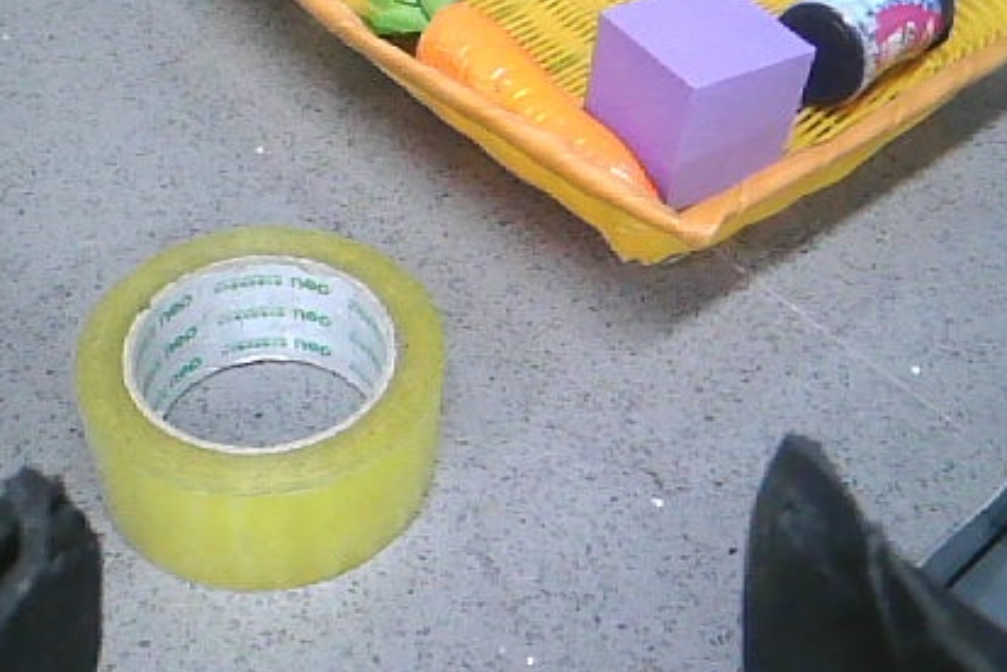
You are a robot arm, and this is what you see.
Distance of the tape at column 293, row 512 from the lens? approx. 33.3cm
Distance of the small bottle at column 876, row 20 from the lens? approx. 50.5cm
Distance of the purple block at column 699, row 74 from the lens? approx. 43.4cm
Would the tape at column 293, row 512 go between two walls 23cm apart? yep
